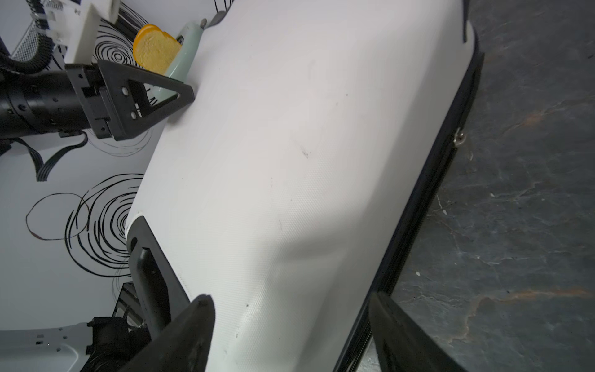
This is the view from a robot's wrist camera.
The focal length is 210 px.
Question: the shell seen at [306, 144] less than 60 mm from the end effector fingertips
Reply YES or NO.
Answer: NO

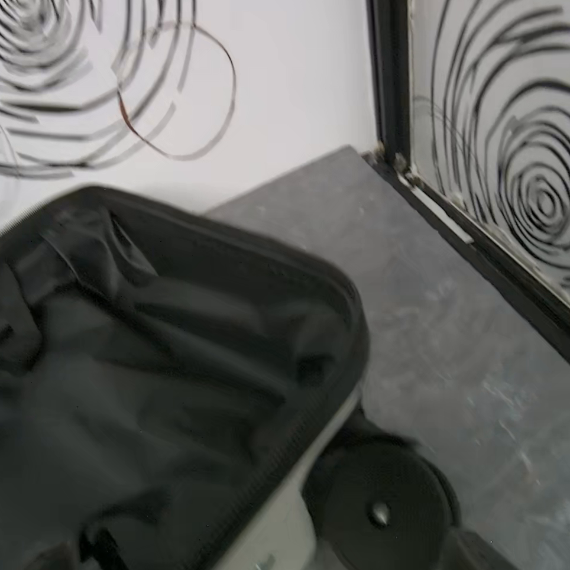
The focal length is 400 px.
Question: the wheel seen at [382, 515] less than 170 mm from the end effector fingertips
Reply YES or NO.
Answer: YES

